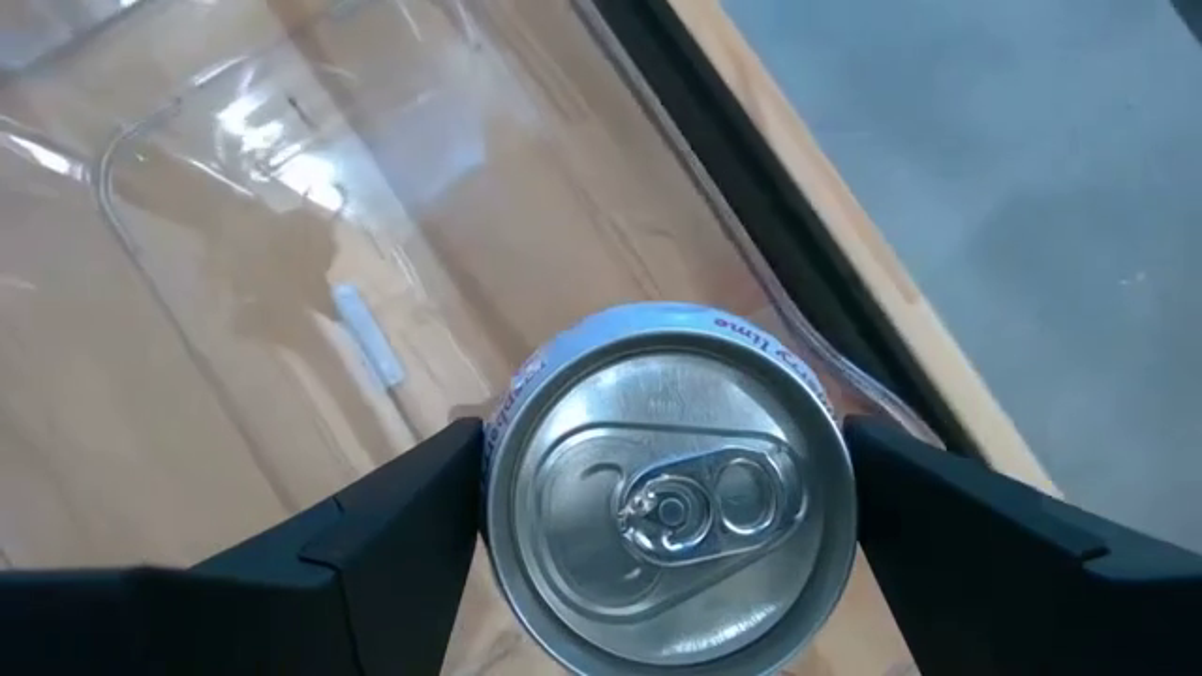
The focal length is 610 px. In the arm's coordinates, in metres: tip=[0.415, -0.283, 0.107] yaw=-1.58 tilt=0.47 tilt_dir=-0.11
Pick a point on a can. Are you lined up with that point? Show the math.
Can: pixel (669, 485)
Spot straight below the gripper: (671, 443)
Error right in the image ≈ -0.003 m
Error up in the image ≈ -0.005 m
Image right, in the arm's axes = (cos(yaw), sin(yaw)) = (cos(-1.58), sin(-1.58)) = (-0.009, -1.000)
Image up, in the arm's axes = (-sin(yaw), cos(yaw)) = (1.000, -0.009)
Move = error right * image right + error up * image up = -0.003 * (-0.009, -1.000) + (-0.005) * (1.000, -0.009) = (-0.005, 0.003) m
Goal = tip + move = (0.415, -0.283) + (-0.005, 0.003) = (0.410, -0.280) m
Length of the move = sqrt((-0.005)^2 + 0.003^2) = 0.006 m
Lined up (within 0.02 m)? 0.006 < 0.02, so yes
